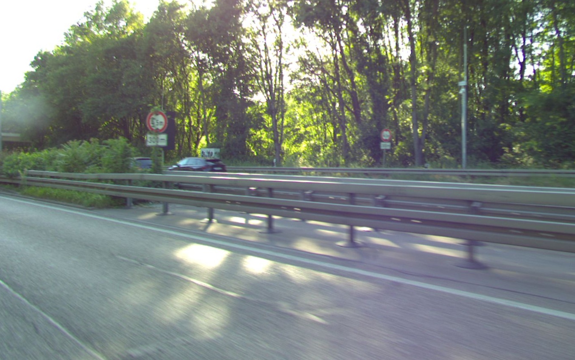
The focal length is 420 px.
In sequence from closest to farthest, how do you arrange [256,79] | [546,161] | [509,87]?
[546,161] < [509,87] < [256,79]

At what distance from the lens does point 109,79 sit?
43907 millimetres

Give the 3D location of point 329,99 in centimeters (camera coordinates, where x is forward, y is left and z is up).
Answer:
(3814, -385, 716)

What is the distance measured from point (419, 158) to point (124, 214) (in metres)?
20.2

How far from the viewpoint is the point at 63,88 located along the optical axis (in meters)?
48.8

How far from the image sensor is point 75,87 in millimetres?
47755

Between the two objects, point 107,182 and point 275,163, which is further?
point 275,163

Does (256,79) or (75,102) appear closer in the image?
(256,79)

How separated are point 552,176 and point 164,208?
15837 millimetres

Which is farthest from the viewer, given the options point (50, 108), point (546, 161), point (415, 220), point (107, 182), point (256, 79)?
point (50, 108)

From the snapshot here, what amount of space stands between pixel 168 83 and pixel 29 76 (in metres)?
25.5

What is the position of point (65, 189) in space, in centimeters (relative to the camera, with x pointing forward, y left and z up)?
(1513, 751, -29)

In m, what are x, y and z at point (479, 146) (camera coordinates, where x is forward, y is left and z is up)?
(24.20, -11.31, 1.92)

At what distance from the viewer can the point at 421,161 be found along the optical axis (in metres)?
27.2

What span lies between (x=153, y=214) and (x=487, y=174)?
15.3 meters

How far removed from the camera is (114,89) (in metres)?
45.2

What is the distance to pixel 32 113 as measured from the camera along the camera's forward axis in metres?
59.5

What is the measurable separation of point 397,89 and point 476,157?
482 inches

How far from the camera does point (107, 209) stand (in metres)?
12.7

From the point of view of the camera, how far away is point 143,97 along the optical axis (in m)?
43.1

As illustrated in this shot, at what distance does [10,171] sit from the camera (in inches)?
774

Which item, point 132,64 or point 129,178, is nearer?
point 129,178

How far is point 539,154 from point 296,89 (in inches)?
1065
